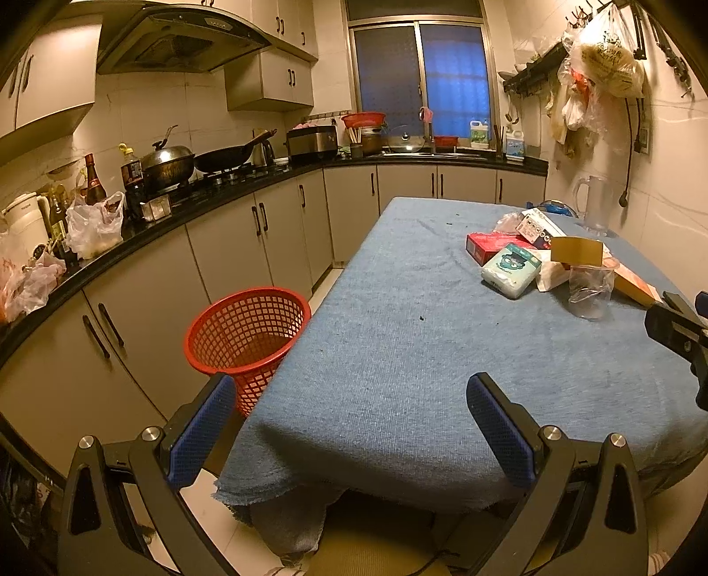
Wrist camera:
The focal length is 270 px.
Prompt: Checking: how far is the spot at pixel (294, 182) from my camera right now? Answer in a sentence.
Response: In camera coordinates, the spot at pixel (294, 182) has a depth of 131.0cm.

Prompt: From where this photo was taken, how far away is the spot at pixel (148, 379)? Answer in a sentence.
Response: The spot at pixel (148, 379) sits 59.4cm from the camera.

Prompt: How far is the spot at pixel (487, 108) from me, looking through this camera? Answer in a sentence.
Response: The z-distance from the camera to the spot at pixel (487, 108) is 156.9cm.

